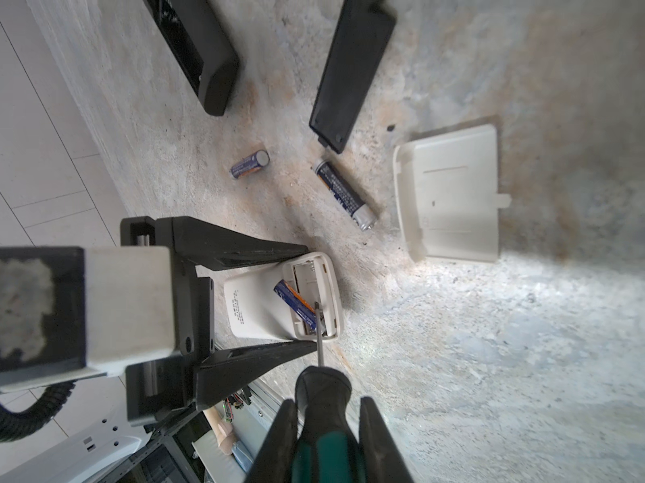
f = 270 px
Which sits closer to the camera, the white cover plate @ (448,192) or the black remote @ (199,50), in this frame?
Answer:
white cover plate
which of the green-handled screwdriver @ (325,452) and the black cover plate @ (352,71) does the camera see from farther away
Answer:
black cover plate
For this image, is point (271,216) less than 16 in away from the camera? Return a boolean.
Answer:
true
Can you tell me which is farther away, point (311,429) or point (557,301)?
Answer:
point (557,301)
